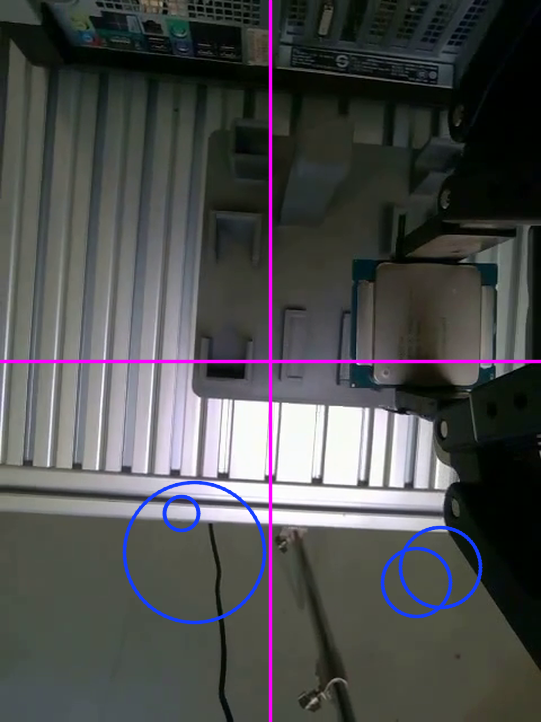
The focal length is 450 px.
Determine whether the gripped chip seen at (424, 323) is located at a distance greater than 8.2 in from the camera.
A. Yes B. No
B
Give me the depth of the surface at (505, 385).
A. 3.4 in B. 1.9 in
A
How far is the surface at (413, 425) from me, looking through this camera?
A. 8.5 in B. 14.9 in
B
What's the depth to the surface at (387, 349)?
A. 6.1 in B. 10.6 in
A
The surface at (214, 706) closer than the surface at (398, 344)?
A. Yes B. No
B
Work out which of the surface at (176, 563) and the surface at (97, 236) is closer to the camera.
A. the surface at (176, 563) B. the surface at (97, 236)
B
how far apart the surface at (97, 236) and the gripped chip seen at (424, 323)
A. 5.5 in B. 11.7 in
B
